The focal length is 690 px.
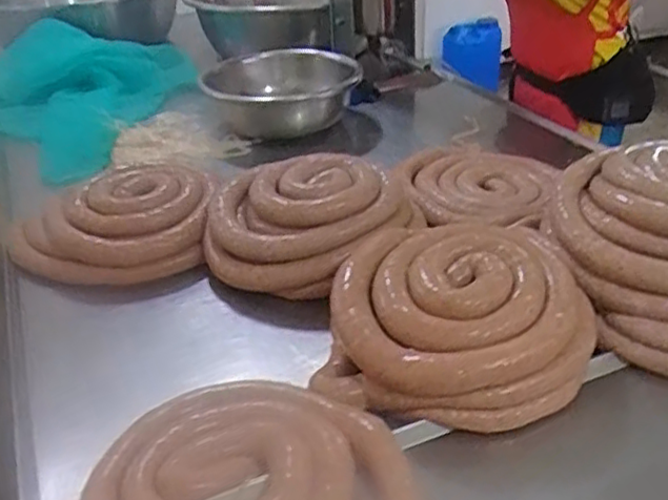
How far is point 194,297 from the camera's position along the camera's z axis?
972 mm

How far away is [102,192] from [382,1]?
863mm

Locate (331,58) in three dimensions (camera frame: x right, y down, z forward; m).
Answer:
(-0.004, -0.408, 1.464)

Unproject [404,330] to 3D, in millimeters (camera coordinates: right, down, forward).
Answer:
(74, 84, 722)

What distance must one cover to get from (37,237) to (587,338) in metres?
0.807

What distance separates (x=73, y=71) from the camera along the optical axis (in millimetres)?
1584

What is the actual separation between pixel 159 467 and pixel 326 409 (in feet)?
0.558

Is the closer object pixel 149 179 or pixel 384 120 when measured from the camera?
pixel 149 179

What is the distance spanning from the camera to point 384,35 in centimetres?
163.0

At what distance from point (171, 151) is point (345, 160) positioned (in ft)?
1.677

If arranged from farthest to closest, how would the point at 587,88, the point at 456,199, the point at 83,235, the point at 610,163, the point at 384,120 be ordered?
1. the point at 384,120
2. the point at 587,88
3. the point at 456,199
4. the point at 83,235
5. the point at 610,163

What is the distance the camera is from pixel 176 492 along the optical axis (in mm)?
624

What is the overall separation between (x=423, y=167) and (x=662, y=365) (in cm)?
57.3

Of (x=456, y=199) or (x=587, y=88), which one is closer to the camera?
(x=456, y=199)

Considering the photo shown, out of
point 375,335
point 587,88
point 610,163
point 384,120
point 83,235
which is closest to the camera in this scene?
point 375,335

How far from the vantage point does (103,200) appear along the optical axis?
3.379 feet

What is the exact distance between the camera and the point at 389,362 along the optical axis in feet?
2.295

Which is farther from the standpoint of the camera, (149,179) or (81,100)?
(81,100)

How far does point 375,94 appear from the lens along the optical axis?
5.208 ft

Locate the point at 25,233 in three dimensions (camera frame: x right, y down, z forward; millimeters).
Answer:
(-494, -26, 1103)

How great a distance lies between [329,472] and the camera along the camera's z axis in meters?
0.642

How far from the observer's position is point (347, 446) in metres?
0.665

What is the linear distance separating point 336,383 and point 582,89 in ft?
2.991
